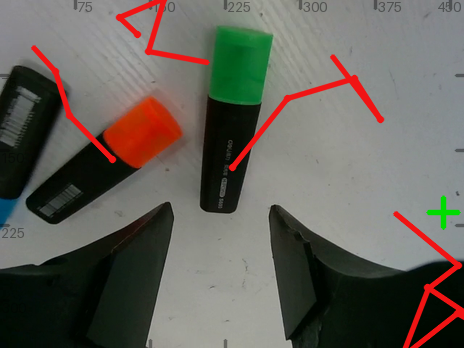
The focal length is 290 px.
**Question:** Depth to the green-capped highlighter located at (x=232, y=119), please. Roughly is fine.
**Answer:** 0.14 meters

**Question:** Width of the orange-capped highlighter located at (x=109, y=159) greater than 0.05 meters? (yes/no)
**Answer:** no

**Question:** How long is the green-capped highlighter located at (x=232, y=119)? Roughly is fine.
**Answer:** 0.10 meters

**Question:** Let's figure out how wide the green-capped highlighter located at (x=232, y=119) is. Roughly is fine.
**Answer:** 0.03 meters

